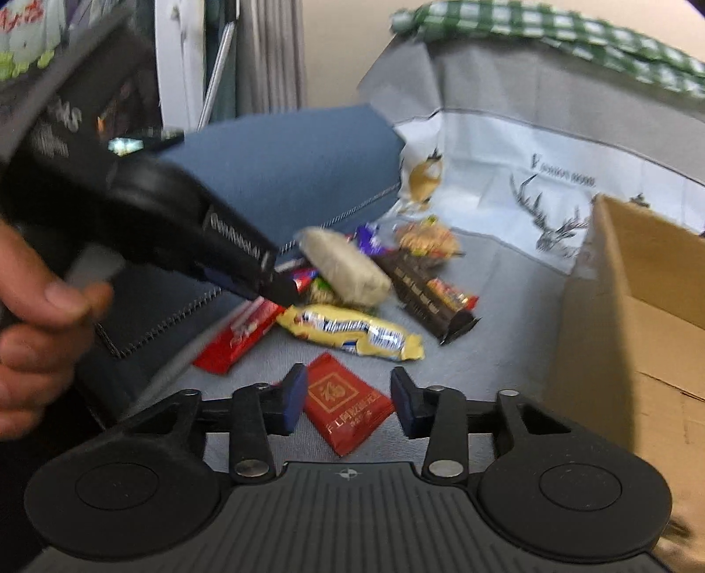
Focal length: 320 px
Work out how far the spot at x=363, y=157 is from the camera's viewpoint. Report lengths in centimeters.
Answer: Roughly 43 cm
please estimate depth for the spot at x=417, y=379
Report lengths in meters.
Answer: Roughly 0.25 m
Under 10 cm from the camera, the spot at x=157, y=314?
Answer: Nope
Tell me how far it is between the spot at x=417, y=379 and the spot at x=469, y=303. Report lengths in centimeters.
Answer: Roughly 11 cm
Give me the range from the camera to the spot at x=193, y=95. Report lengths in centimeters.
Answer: Roughly 80 cm
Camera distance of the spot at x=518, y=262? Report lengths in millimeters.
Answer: Roughly 386 mm
